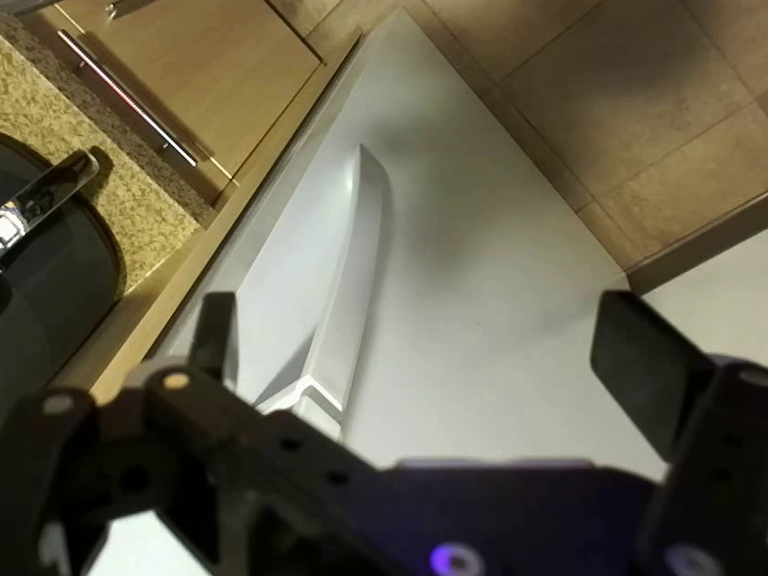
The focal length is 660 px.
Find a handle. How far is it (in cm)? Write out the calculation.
Location: (89, 61)
Opposite edges: (58, 31), (197, 163)
Apparent size = sqrt((197 - 58)^2 + (163 - 31)^2) = 192 px
Physical size ≈ 21.2 cm
Depth = focal length * physical size / apparent size = 660 * 21.2 / 192 = 72.9 cm
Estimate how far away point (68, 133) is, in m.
0.70
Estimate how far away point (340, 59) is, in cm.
132.8
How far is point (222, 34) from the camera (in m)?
1.11
